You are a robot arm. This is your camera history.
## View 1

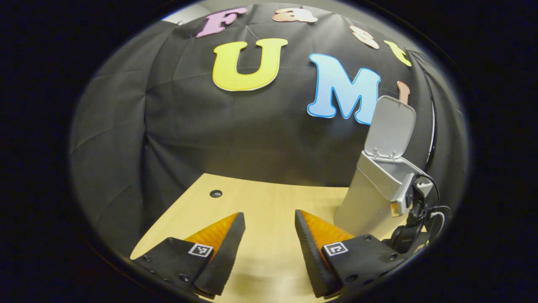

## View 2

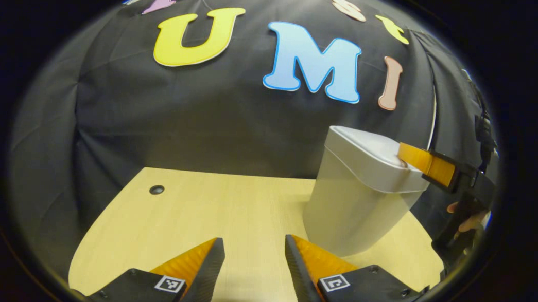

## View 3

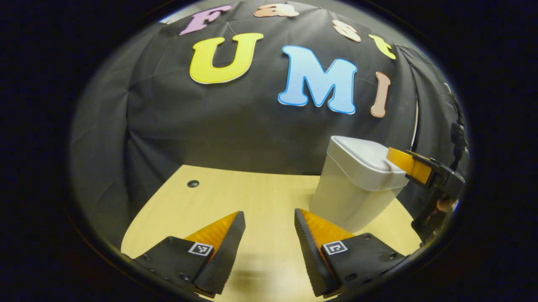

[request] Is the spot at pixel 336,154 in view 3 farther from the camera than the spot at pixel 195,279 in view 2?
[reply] Yes.
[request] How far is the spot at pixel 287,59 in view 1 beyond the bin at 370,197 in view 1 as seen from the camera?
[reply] 18.7 cm.
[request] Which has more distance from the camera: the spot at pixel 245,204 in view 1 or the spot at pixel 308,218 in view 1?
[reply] The spot at pixel 245,204 in view 1.
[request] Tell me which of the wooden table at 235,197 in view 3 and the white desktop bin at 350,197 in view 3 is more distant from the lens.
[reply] The wooden table.
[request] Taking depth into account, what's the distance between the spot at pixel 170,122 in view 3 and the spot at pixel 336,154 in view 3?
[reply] 72.5 cm.
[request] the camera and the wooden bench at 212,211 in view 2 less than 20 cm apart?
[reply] No.
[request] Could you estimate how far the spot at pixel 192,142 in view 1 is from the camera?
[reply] 60.0 cm.
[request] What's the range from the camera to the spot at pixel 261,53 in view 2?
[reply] 46.4 cm.
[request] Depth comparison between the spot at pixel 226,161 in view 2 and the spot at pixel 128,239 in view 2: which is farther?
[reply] The spot at pixel 226,161 in view 2.
